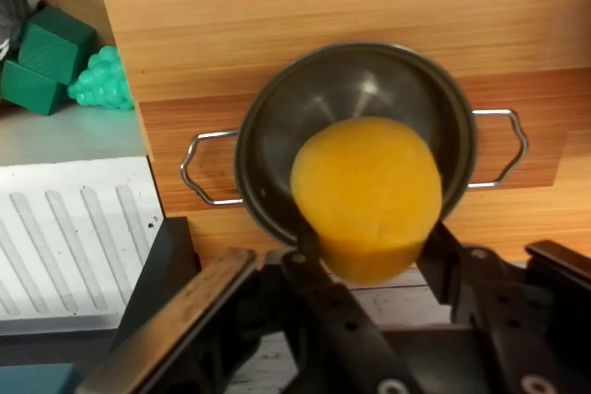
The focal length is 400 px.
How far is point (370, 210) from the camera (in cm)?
14.2
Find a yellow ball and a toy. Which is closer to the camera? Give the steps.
Yellow ball: at (364, 174), depth ≈ 14.3 cm
Toy: at (58, 37), depth ≈ 23.9 cm
Comparison: 14.3 < 23.9
Closer: yellow ball
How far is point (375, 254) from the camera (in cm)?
14.5
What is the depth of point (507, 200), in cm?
20.9
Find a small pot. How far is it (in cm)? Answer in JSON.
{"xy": [355, 80], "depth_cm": 17.3}
